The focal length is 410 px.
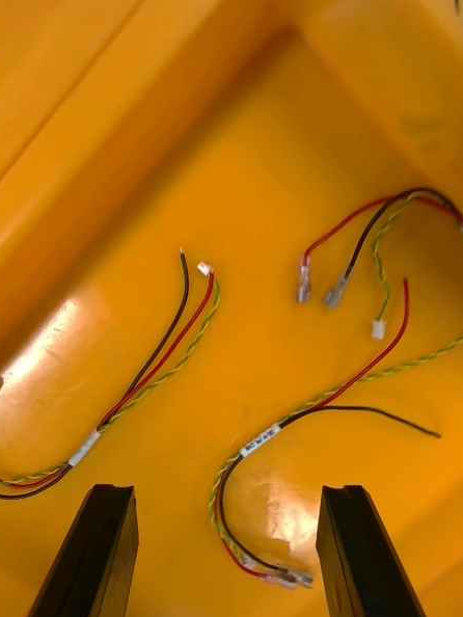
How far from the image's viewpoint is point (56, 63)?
108mm

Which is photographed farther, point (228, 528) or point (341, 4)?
point (228, 528)

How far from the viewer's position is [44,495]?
21.7 cm

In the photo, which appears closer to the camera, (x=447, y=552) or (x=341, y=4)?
(x=341, y=4)

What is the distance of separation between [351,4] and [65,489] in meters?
0.247

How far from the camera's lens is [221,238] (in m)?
0.185

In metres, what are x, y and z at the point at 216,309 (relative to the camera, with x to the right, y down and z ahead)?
(-0.007, 0.000, 0.193)

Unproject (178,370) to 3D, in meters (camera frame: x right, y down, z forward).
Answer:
(-0.026, 0.030, 0.201)

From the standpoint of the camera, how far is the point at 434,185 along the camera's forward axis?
0.179 metres

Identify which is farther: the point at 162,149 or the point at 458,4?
the point at 162,149

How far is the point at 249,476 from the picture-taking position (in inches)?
8.53

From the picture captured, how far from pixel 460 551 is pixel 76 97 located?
0.937 ft

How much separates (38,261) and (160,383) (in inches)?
3.31

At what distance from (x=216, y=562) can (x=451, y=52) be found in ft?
0.834

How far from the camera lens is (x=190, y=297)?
7.55 inches

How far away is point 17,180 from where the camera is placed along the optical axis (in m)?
0.116

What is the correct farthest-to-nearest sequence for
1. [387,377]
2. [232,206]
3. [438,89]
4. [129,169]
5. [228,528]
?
1. [228,528]
2. [387,377]
3. [232,206]
4. [129,169]
5. [438,89]

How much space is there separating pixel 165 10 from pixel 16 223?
7.2cm

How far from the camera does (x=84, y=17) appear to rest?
4.15 inches

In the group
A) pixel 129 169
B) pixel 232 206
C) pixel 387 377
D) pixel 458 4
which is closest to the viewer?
pixel 458 4

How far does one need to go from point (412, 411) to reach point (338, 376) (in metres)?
0.044

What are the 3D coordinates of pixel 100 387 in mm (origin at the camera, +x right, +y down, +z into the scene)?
(-65, 39, 203)

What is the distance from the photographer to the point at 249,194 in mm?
181
